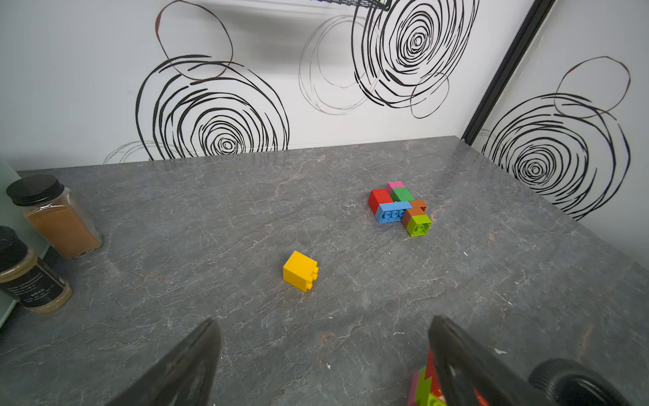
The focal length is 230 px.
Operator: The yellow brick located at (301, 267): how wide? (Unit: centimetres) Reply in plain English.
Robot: The physical width of the yellow brick located at (301, 267) comes out to 4.7 cm.
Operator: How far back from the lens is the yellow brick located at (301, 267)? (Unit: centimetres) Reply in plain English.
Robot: Seen from the camera, the yellow brick located at (301, 267) lies at a depth of 31.9 cm.
